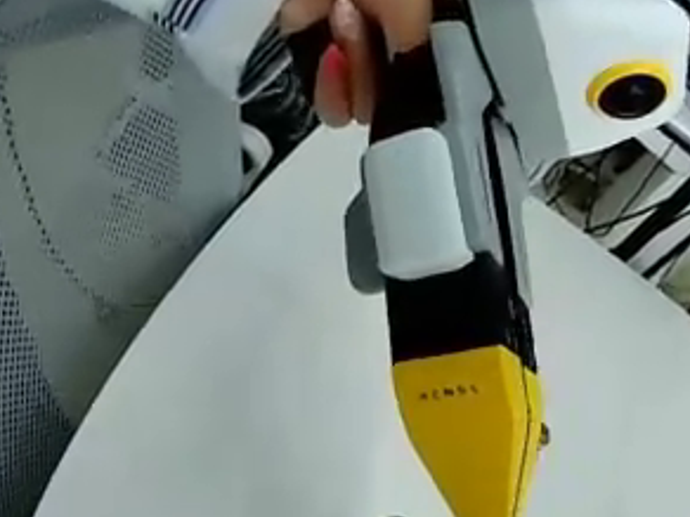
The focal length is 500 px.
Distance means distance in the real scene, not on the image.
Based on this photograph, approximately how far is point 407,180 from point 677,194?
2.634 ft

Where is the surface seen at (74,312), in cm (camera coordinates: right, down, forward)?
(-16.5, 2.5, 26.9)

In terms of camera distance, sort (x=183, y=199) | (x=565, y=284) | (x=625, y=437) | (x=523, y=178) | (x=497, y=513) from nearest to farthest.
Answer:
(x=497, y=513)
(x=523, y=178)
(x=183, y=199)
(x=625, y=437)
(x=565, y=284)

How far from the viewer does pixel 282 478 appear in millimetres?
219

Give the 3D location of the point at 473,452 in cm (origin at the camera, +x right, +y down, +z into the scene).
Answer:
(2.6, 4.0, 9.7)

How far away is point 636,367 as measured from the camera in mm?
405

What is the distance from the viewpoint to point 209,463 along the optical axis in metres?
0.211

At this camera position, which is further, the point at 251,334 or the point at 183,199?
the point at 183,199

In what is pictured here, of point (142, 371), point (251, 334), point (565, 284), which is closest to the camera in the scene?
point (142, 371)

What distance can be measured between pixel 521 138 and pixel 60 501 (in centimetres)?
23.0

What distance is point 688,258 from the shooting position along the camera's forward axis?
1.873 m

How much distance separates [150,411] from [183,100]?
0.575 feet

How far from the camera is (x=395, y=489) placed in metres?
0.236

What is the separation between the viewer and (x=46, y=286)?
0.247 metres

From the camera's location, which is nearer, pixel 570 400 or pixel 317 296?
pixel 317 296

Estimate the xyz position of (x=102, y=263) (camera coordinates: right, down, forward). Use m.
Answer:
(-0.147, -0.003, 0.277)

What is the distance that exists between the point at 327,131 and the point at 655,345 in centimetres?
39.7

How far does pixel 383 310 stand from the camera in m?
0.321

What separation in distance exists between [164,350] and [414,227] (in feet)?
0.593

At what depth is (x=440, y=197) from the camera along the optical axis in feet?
0.339

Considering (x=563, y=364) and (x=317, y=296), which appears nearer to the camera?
(x=317, y=296)

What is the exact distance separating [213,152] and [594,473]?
337 mm

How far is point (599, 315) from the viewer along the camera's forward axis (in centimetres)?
43.3
